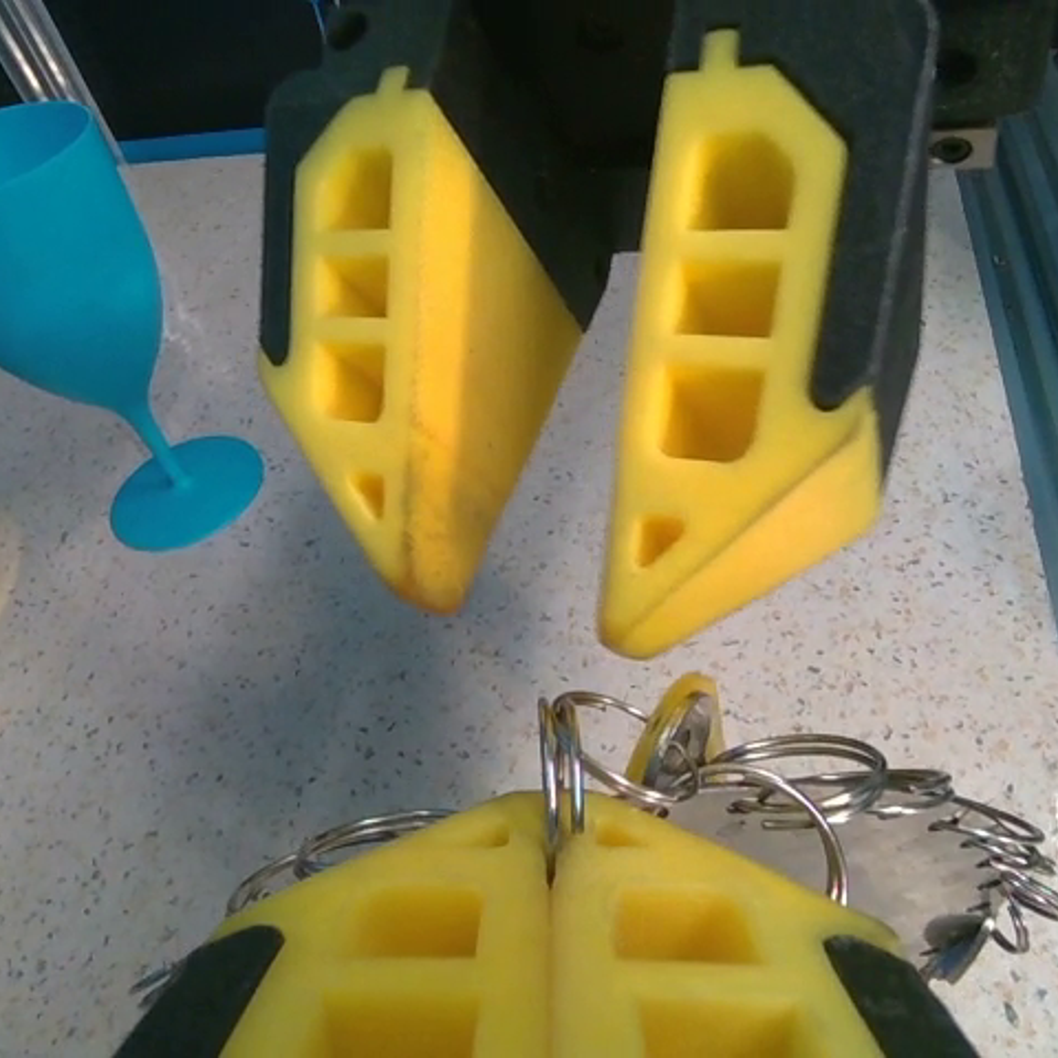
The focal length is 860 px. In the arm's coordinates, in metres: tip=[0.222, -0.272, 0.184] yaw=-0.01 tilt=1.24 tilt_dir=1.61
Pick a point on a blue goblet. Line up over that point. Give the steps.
Blue goblet: at (3, 210)
Spot straight below the gripper: below the image
Offset right in the image ≈ -0.174 m
Offset up in the image ≈ 0.213 m
Image right, in the arm's axes = (cos(yaw), sin(yaw)) = (cos(-0.01), sin(-0.01)) = (1.000, -0.010)
Image up, in the arm's axes = (-sin(yaw), cos(yaw)) = (0.010, 1.000)
Move = offset right · image right + offset up · image up = -0.174 · (1.000, -0.010) + 0.213 · (0.010, 1.000) = (-0.172, 0.215) m
Target = tip + move = (0.222, -0.272) + (-0.172, 0.215) = (0.050, -0.057) m
Length of the move = √((-0.172)² + 0.215²) = 0.275 m
Lined up already (within 0.02 m)? 0.275 ≥ 0.02, so no
